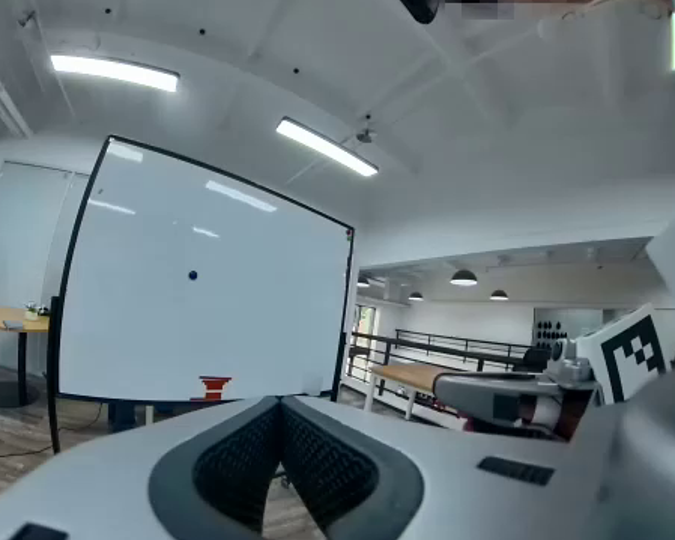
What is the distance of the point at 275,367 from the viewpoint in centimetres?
86.0

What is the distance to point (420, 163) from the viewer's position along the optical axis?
349.3 cm

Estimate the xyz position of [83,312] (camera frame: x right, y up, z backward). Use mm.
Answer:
(-725, -115, -395)

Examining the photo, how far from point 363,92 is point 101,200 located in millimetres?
2804

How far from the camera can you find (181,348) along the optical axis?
60.5 centimetres

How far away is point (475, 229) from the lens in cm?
277.7

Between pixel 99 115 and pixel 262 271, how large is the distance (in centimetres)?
308.9

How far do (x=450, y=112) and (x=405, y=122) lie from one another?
561mm

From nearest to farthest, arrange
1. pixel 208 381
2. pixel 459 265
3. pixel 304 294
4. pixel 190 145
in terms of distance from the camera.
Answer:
pixel 208 381 < pixel 304 294 < pixel 190 145 < pixel 459 265

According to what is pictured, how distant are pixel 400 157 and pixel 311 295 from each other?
2.956 meters

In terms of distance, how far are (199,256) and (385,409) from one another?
3.169 metres

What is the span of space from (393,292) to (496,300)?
292.5 centimetres

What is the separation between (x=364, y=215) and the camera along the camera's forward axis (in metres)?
4.284

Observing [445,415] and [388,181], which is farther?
[388,181]

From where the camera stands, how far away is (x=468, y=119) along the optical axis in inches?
96.32

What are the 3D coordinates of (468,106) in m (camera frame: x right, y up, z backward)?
(1.589, 1.873, -2.263)

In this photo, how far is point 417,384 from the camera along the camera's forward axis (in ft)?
5.951

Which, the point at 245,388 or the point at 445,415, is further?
the point at 445,415

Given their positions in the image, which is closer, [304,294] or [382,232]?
[304,294]

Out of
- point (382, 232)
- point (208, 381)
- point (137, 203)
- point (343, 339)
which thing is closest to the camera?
point (137, 203)

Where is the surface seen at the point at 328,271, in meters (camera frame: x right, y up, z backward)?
(-0.042, -0.007, -1.099)

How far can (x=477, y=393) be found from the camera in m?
0.147

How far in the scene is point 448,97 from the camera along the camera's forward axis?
2.207 m
